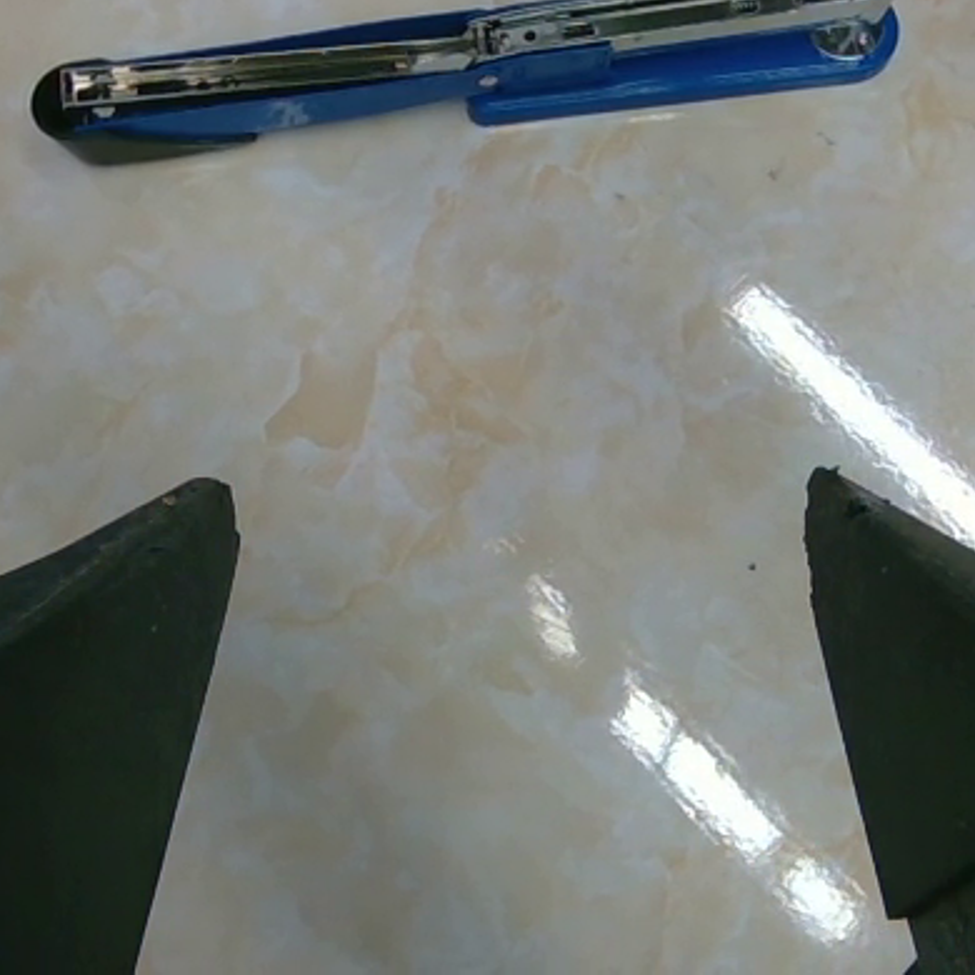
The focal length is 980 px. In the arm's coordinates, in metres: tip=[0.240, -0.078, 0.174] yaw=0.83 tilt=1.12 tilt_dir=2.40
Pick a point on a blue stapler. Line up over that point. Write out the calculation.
Blue stapler: at (808, 26)
Spot straight below the gripper: (520, 568)
Gap right in the image ~ 0.096 m
Gap up in the image ~ 0.178 m
Image right, in the arm's axes = (cos(yaw), sin(yaw)) = (cos(0.83), sin(0.83)) = (0.675, 0.738)
Image up, in the arm's axes = (-sin(yaw), cos(yaw)) = (-0.738, 0.675)
Move = gap right * image right + gap up * image up = 0.096 * (0.675, 0.738) + 0.178 * (-0.738, 0.675) = (-0.067, 0.191) m
Target = tip + move = (0.240, -0.078) + (-0.067, 0.191) = (0.173, 0.113) m
Distance to move = sqrt((-0.067)**2 + 0.191**2) = 0.202 m
Lined up already (within 0.02 m)? 0.202 >= 0.02, so no
